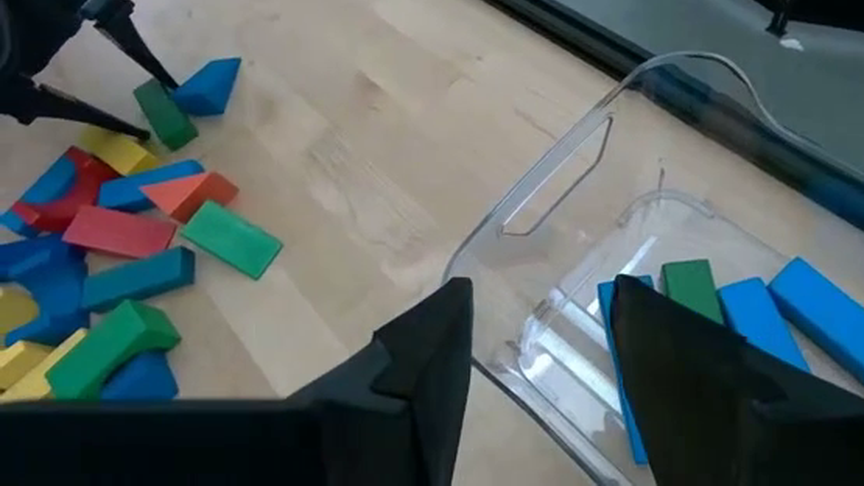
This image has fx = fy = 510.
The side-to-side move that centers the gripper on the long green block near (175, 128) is 268 mm to the left.
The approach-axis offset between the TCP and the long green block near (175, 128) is 292 mm.
